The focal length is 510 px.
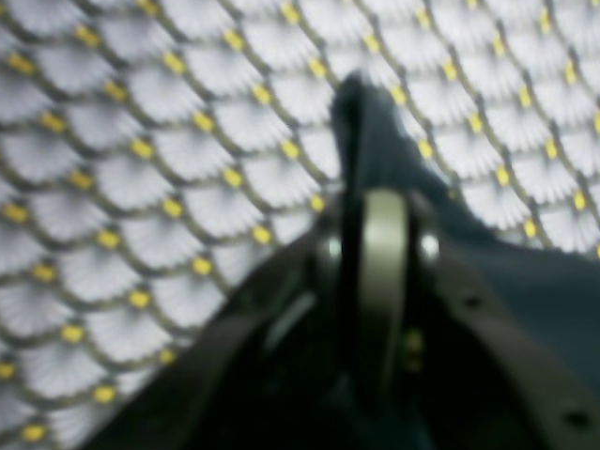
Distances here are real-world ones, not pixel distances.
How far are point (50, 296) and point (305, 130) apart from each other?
126mm

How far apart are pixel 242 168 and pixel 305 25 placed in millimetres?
73

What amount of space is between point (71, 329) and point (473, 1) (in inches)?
9.12

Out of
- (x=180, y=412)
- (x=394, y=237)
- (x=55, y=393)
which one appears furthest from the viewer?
(x=55, y=393)

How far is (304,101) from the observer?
0.770 feet

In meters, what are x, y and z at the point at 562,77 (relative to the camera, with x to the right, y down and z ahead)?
(0.127, -0.071, 0.236)

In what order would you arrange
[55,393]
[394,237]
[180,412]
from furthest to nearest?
[55,393] → [394,237] → [180,412]

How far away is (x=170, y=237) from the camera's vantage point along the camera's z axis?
0.728 ft

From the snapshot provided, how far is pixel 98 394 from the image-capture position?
210 millimetres

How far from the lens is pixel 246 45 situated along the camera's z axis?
23.7 cm

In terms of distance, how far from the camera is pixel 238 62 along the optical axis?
0.774ft

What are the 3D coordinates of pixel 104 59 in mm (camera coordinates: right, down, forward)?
(-81, -70, 233)

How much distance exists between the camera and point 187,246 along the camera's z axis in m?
0.222

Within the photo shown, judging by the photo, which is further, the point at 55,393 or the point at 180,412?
the point at 55,393

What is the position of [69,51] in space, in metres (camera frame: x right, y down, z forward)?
(-0.095, -0.073, 0.233)

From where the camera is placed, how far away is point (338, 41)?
23.9 centimetres

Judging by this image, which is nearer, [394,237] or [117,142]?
[394,237]

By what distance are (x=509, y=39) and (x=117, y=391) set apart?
0.769 feet

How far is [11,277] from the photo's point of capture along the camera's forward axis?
21.7cm

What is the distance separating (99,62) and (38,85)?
26mm

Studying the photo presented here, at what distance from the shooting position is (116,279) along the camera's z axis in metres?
0.218

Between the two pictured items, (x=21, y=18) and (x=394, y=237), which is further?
(x=21, y=18)

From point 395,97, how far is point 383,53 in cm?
2.2
